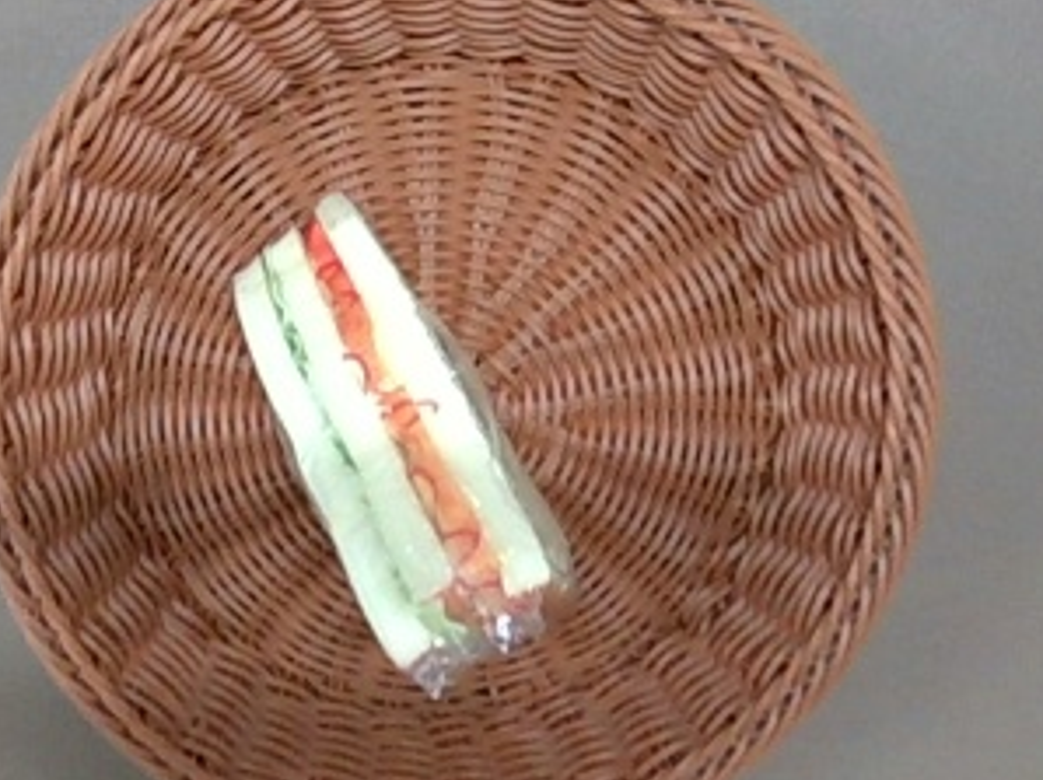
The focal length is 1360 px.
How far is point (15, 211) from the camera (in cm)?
39.6
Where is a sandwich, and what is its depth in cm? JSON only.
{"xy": [400, 470], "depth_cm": 36.1}
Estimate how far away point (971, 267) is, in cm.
44.5
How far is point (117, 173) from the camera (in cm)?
41.0
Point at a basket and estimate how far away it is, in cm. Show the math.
Position in the image: (124, 641)
Edge pixels: (105, 730), (796, 40)
Apparent size = sqrt((796 - 105)^2 + (730 - 40)^2) = 977 px
True size ≈ 29.2 cm
Distance = focal length * true size / apparent size = 1360 * 29.2 / 977 = 40.6 cm
